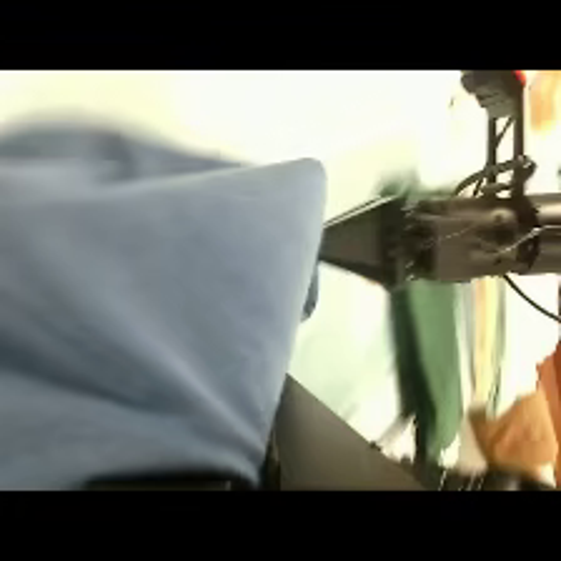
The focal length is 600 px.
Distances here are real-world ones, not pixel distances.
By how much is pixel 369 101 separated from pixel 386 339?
0.28 meters

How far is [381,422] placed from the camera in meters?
0.69

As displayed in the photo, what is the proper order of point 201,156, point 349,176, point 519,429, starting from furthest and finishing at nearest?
point 519,429, point 349,176, point 201,156

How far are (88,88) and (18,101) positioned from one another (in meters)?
0.05

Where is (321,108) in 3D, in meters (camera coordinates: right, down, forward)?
(0.060, -0.181, 0.600)

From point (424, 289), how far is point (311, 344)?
0.25 metres

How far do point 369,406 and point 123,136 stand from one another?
1.355ft

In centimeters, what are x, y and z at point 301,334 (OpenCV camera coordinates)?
(3.8, 4.2, 56.7)

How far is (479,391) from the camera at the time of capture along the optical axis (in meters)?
0.92

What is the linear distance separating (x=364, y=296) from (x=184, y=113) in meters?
0.31

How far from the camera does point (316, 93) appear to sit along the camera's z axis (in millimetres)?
592

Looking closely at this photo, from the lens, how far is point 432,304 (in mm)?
780

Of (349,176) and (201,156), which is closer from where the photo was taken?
(201,156)

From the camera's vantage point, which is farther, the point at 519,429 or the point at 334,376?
the point at 519,429

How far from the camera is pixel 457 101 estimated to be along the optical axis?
92.5 centimetres

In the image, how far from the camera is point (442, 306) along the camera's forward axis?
80.9 cm

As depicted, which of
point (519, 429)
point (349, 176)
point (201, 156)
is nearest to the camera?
point (201, 156)

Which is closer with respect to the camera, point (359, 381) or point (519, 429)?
point (359, 381)

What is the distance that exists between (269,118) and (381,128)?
23.3 centimetres

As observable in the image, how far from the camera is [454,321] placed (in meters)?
0.85

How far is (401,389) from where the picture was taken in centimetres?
73.5

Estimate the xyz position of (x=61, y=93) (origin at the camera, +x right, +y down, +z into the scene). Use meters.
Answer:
(-0.121, -0.119, 0.363)

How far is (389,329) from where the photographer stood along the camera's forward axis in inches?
28.10
